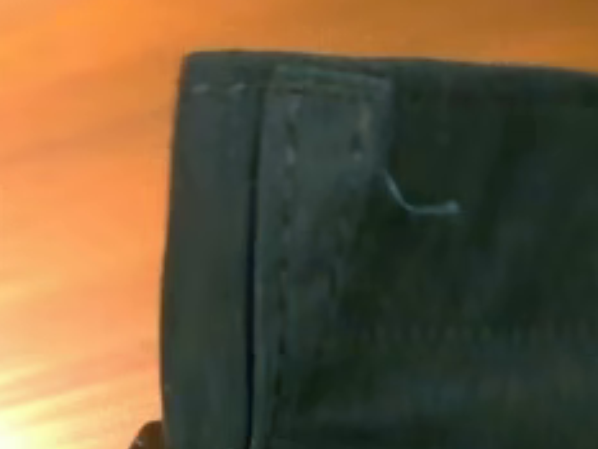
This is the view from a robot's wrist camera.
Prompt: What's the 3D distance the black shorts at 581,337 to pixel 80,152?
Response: 261 mm

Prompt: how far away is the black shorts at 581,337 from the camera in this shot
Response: 326 mm

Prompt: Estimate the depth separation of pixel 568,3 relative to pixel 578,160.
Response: 70 mm

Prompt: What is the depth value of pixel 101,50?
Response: 458 mm

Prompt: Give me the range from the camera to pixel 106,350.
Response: 399 mm

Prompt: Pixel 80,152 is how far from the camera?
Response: 439 mm

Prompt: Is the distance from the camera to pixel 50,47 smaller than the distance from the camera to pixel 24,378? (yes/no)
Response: no

